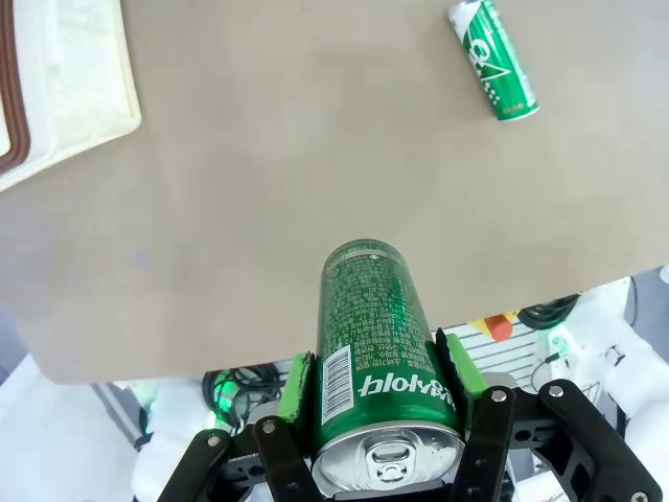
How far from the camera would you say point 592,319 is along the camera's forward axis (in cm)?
59.6

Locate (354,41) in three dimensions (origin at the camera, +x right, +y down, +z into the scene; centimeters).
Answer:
(1.5, -23.3, 34.0)

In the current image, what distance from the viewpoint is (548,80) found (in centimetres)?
35.6

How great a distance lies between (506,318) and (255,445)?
1.774 ft

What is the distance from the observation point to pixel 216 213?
412 mm

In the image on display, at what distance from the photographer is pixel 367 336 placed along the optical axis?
125mm

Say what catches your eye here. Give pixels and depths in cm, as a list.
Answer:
- can (493, 59): 30.6 cm

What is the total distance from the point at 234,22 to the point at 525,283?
0.48 meters

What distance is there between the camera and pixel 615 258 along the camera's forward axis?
0.46m

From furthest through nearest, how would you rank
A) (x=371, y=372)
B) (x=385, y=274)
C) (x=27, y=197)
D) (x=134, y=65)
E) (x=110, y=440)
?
1. (x=110, y=440)
2. (x=27, y=197)
3. (x=134, y=65)
4. (x=385, y=274)
5. (x=371, y=372)

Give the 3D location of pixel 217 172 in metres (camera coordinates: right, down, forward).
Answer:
(-0.135, -0.107, 0.392)

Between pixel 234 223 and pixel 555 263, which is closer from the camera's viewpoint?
pixel 234 223

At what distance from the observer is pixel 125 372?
1.670 feet

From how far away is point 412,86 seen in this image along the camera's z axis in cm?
36.2

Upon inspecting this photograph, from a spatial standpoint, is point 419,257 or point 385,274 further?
point 419,257

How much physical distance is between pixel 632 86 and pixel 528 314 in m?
0.43

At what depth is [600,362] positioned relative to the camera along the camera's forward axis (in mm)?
540

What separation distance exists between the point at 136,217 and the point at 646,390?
0.77 metres
